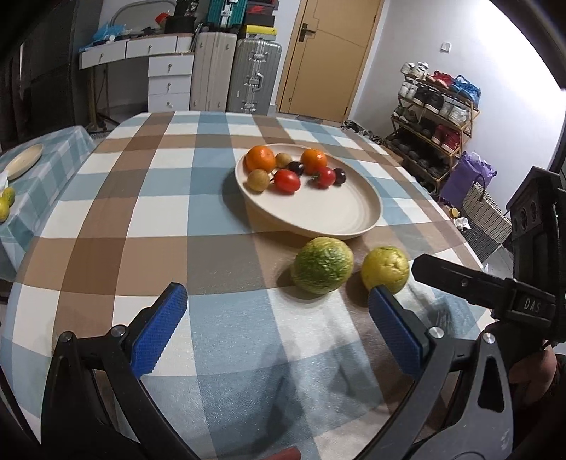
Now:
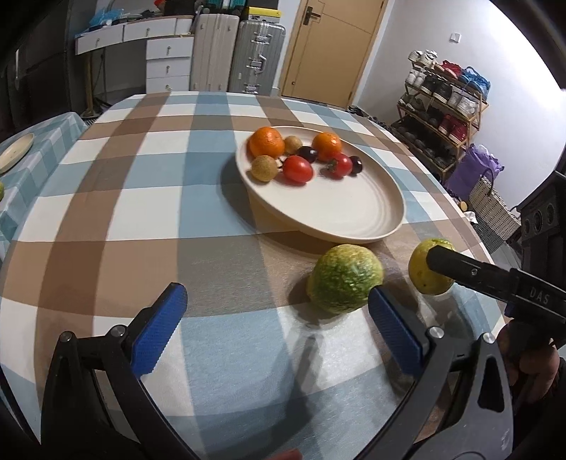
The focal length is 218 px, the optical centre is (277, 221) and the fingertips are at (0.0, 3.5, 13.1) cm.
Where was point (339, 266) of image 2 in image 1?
[315, 251]
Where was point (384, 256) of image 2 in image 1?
[362, 252]
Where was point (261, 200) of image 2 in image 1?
[256, 206]
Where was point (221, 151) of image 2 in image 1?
[222, 166]
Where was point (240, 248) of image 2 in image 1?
[238, 244]
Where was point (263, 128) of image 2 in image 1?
[257, 147]
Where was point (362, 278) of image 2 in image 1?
[333, 261]
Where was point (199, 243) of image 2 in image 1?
[205, 239]
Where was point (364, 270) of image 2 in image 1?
[335, 255]
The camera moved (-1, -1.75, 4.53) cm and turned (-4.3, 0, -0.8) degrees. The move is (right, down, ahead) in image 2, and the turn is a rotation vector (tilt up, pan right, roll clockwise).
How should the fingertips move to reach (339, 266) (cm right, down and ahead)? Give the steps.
Match in image 1: (315, 251)
Lens distortion: small
Corrected for the turn = (315, 251) rotated by (4.3, 0, 0.8) degrees = (314, 235)
Parallax in y = 235 - 266 = -31 px
Pixels from centre = 235 - 221 = 14 px
Depth = (focal length × move down - pixels from centre × move ahead) / parallax = (218 × (-1.75) - 14 × 4.53) / (-31) = (-381.5 - 63.42) / (-31) = -444.92 / (-31) = 14.4 cm
Right of the camera ≈ 4.3 cm
Down from the camera ≈ 3.1 cm
From the fingertips = (right, down, depth) - fingertips = (4.3, 3.1, 14.4) - (0.0, 3.5, 13.1) = (4.3, -0.4, 1.3) cm
If I closed now, would that point be between the fingertips? maybe
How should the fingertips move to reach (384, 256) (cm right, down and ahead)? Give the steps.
Match in image 1: (362, 252)
Lens distortion: too large to triangulate
Estimated depth ≈ 22.2 cm
Right of the camera ≈ 12.0 cm
Down from the camera ≈ 4.0 cm
From the fingertips = (right, down, depth) - fingertips = (12.0, 4.0, 22.2) - (0.0, 3.5, 13.1) = (12.0, 0.5, 9.1) cm
If I closed now, would that point be between the fingertips? no
